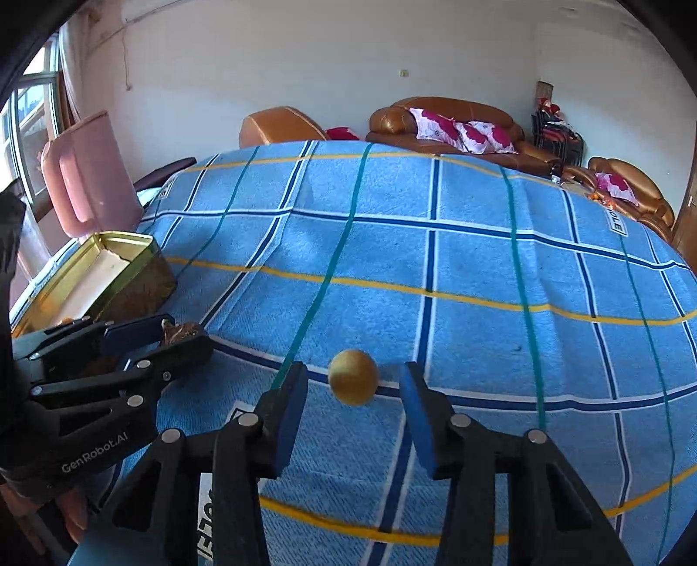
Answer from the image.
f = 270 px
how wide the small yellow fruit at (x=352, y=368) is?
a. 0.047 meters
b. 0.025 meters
b
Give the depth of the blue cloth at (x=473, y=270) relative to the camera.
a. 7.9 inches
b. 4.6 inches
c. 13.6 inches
a
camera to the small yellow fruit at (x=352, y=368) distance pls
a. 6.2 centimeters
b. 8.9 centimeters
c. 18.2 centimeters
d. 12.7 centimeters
d
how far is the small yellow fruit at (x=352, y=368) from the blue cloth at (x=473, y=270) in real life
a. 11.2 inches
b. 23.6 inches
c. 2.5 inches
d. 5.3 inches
d
